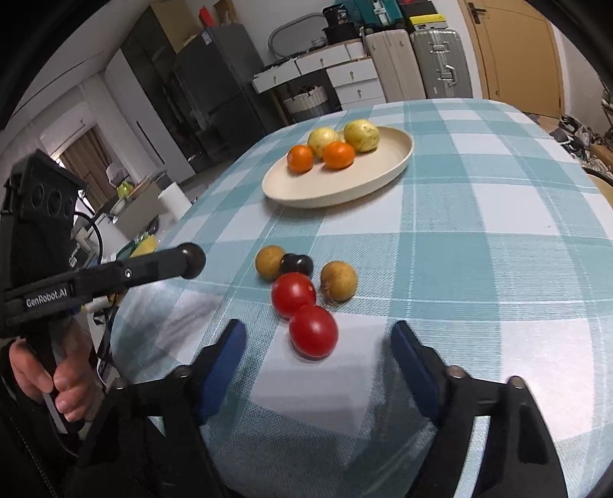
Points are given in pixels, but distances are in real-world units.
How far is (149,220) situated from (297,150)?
3.851 ft

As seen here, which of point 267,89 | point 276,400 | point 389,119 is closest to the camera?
point 276,400

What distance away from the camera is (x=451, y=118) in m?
0.312

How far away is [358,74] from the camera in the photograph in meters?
1.259

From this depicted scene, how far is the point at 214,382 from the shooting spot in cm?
7.7

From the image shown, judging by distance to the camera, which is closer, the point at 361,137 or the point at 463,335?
the point at 463,335

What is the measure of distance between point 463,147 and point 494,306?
0.762 feet

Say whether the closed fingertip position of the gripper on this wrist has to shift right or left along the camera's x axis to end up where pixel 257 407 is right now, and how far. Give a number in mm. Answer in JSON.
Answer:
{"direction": "left", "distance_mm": 40}

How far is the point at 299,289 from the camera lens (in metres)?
0.147

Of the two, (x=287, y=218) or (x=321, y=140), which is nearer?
(x=287, y=218)

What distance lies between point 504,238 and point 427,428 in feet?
0.474

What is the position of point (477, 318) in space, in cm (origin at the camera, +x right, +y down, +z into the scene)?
(9.6, 3.2, 11.5)

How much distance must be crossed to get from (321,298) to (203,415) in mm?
117

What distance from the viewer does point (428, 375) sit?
7.1cm

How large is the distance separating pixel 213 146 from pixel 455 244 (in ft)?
9.370

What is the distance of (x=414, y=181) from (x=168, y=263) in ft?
0.766

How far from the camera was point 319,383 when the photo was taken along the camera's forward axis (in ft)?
0.417

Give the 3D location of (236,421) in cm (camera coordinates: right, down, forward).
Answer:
(-5.4, 10.4, 12.4)

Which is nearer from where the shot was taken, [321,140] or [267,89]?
[321,140]

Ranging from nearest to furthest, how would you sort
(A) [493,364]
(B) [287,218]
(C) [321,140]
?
1. (A) [493,364]
2. (B) [287,218]
3. (C) [321,140]

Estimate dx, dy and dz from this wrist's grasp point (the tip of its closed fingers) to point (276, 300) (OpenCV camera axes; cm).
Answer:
(-2.8, -1.3, 2.2)

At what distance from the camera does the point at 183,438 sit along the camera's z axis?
0.044m

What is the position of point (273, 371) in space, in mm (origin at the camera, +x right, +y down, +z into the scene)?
(-29, 70, 142)

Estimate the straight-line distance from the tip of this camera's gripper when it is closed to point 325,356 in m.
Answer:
0.016

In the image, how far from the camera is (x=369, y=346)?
0.432ft

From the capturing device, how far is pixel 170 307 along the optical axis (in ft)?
0.772

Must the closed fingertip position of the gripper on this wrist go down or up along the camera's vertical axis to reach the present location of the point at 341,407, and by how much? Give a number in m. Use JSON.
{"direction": "down", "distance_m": 0.042}
